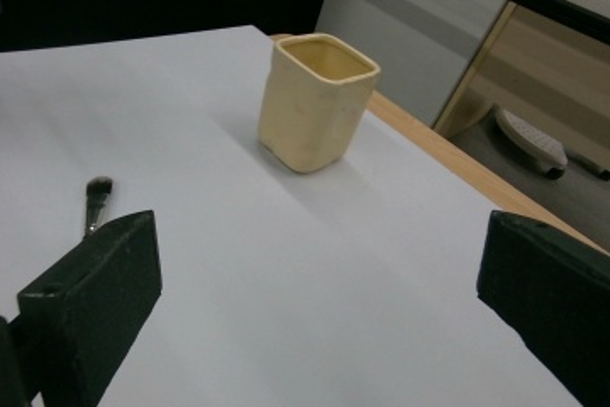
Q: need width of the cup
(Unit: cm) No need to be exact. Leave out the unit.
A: 10
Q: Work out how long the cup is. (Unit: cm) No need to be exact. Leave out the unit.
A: 14
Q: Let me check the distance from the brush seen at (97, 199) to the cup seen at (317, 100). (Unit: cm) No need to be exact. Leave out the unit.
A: 20
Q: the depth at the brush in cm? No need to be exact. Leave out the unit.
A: 30
